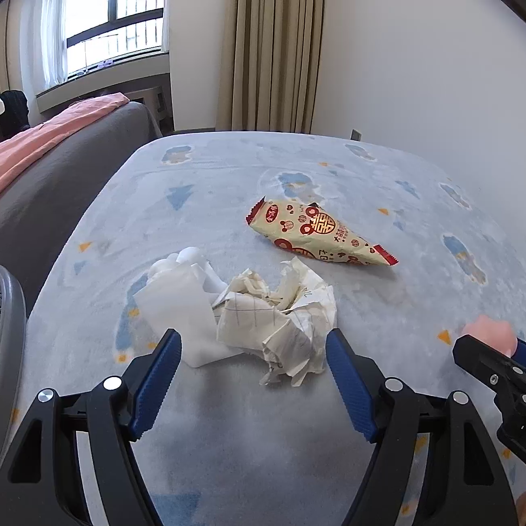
1. If you listed the objects in the order a Hebrew reader scans a line, which comes first, the white tissue or the crumpled paper ball?
the crumpled paper ball
2. Which is safer from a crop that removes the top part of the photo, the crumpled paper ball or the cream-and-red snack wrapper?
the crumpled paper ball
3. To tow the white tissue over to the crumpled paper ball, which way should the robot drag it, left or right?
right
4. Towing the crumpled paper ball and the cream-and-red snack wrapper away from the lens together, is the cream-and-red snack wrapper the trailing one?
no
5. If I tell someone to run a cable straight from the camera to one object, which needs more cable, the cream-and-red snack wrapper or the crumpled paper ball?
the cream-and-red snack wrapper
